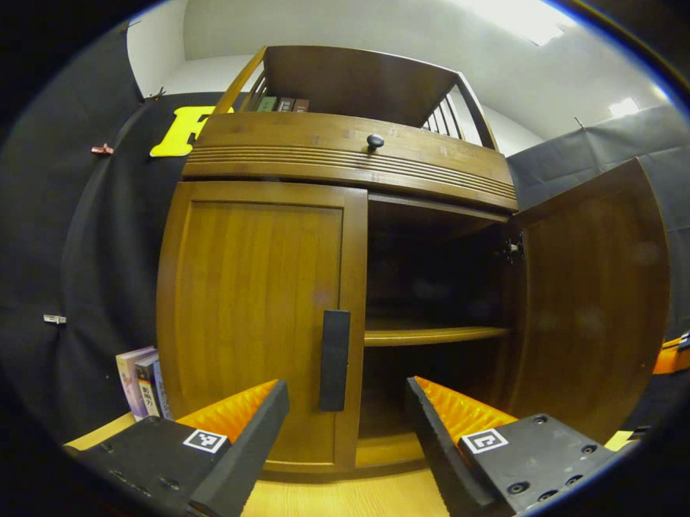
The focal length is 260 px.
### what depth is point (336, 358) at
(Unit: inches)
Its depth is about 10.5 in.

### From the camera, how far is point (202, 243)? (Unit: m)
Its depth is about 0.292 m.

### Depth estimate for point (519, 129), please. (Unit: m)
Approximately 1.566 m.

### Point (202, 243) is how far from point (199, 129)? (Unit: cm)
It's about 80.3 cm.

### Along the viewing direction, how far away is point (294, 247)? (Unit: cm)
It's roughly 31.3 cm from the lens.

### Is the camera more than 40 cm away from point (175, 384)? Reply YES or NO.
NO

